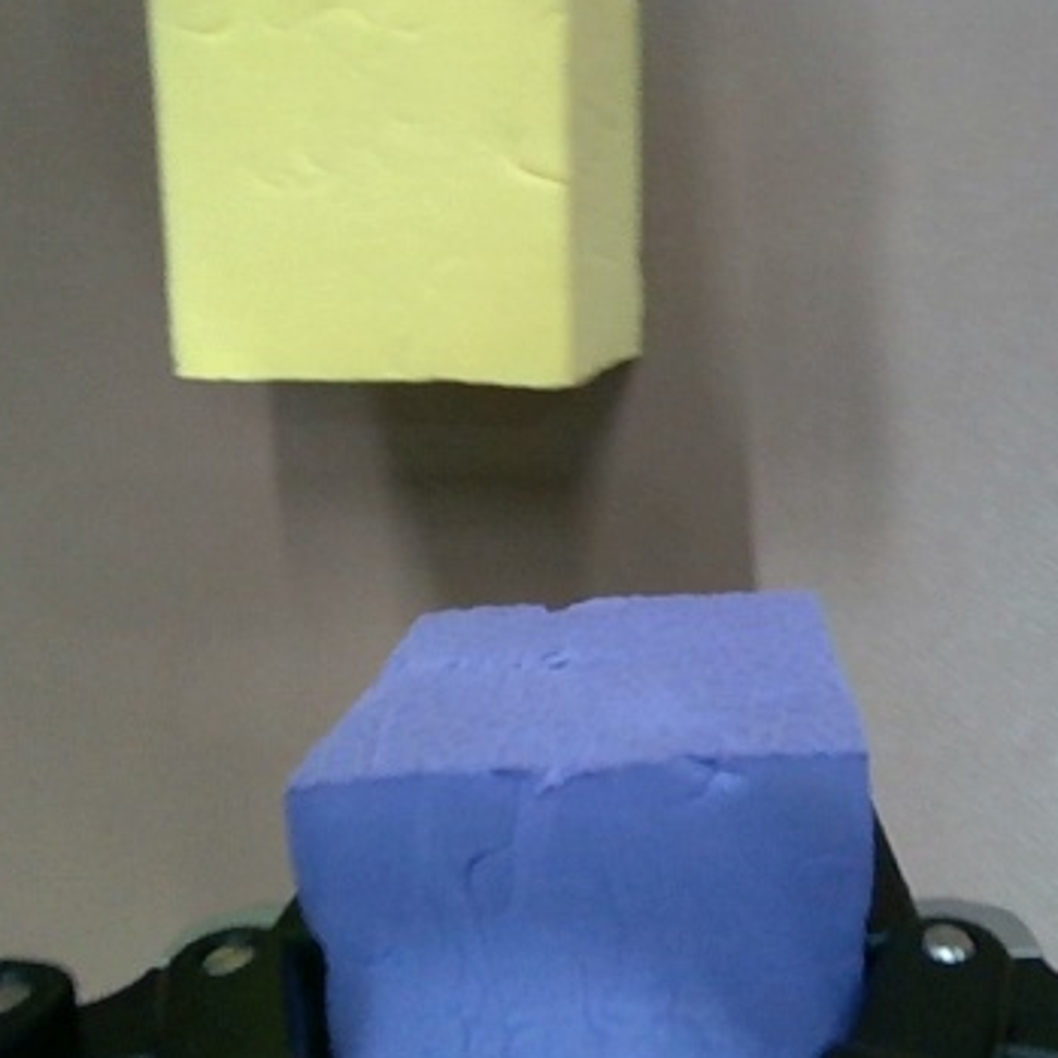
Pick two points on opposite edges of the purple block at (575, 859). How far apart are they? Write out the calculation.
Real size ≈ 5.7 cm
Edges: (295, 859), (871, 859)
Size in pixels = 871 − 295 = 576 px
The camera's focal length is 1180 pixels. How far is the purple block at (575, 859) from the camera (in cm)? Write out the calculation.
Distance from the camera = focal length × real size / size in pixels = 1180 × 5.7 / 576 = 11.7 cm
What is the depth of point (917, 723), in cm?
22.3
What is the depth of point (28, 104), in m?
0.23
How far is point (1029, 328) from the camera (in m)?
0.21
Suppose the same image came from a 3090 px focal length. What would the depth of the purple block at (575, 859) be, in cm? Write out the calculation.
Distance from the camera = focal length × real size / size in pixels = 3090 × 5.7 / 576 = 30.6 cm
